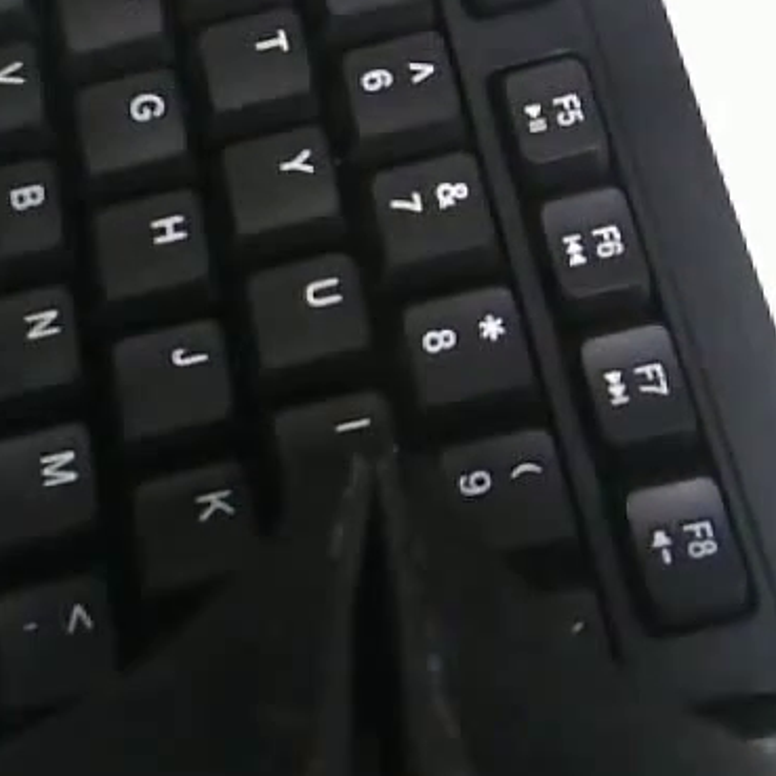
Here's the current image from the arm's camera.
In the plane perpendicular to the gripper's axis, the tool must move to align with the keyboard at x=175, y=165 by 0.026 m to the left and 0.041 m up.
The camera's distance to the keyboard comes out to 0.139 m.
